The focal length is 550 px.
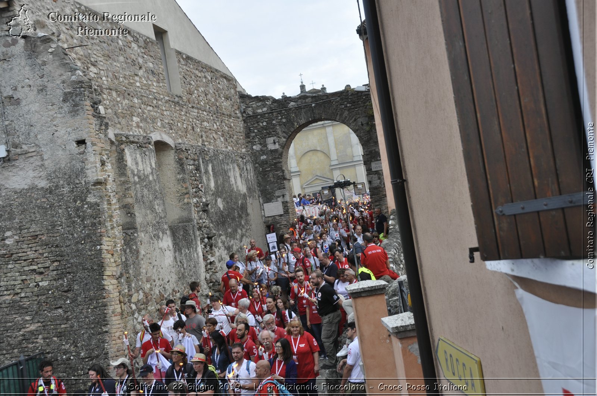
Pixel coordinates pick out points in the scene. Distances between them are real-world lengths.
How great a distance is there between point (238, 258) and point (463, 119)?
14132mm

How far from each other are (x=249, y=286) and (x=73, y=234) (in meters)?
4.21

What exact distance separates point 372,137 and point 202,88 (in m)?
6.46

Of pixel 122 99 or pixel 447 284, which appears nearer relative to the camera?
pixel 447 284

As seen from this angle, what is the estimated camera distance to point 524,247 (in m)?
2.00

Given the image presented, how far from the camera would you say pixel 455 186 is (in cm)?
303

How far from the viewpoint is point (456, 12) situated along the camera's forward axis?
7.28 ft

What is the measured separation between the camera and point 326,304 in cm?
836

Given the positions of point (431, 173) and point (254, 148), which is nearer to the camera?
point (431, 173)

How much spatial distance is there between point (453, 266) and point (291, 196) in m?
17.1

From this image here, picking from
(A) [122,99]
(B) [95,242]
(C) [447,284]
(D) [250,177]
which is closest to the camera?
(C) [447,284]

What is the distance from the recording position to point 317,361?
696 cm

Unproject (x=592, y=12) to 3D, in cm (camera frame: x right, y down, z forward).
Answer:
(91, -57, 171)

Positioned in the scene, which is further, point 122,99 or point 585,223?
point 122,99

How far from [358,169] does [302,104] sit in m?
30.0

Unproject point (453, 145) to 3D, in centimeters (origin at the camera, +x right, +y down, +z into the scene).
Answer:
(82, -28, 296)

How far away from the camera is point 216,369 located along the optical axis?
25.1ft

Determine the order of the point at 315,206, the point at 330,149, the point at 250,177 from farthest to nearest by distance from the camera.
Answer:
1. the point at 330,149
2. the point at 315,206
3. the point at 250,177

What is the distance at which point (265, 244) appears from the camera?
1981 centimetres

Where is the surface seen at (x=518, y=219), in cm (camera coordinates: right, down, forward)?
(80, 8, 202)

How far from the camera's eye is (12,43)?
9453 mm

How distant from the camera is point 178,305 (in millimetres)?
12062

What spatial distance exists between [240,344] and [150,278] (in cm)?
485
